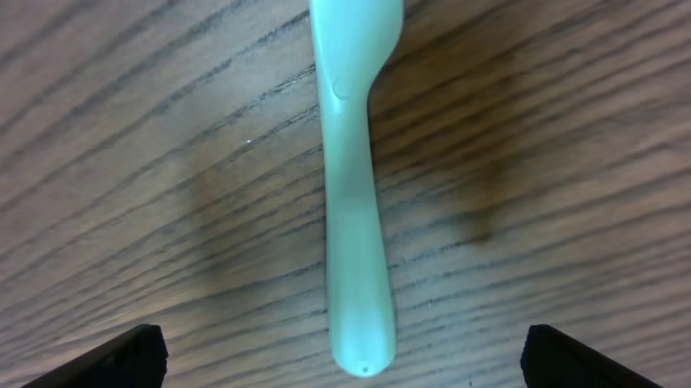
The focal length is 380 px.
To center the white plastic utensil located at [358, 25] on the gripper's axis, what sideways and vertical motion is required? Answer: The gripper should go 0.5 cm right and 7.4 cm up.
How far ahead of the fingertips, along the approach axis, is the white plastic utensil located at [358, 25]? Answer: 3.1 cm along the approach axis.
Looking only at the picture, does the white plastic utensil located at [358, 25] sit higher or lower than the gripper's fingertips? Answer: In the picture, the white plastic utensil located at [358, 25] appears higher than the gripper's fingertips.
